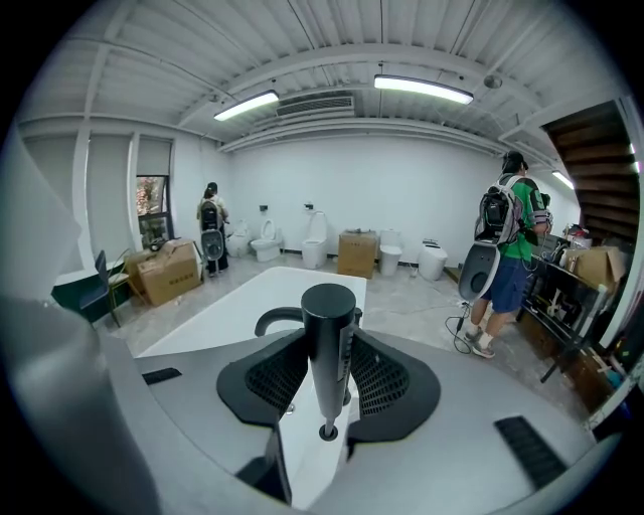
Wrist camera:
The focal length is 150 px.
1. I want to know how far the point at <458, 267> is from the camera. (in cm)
253.9cm.
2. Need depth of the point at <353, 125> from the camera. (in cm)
206.8cm.
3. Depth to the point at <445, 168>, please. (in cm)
219.3cm.
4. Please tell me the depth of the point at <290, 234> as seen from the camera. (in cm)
331.4cm.
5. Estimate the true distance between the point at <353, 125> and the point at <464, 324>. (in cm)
323.1cm.
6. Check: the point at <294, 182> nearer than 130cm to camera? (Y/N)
N.
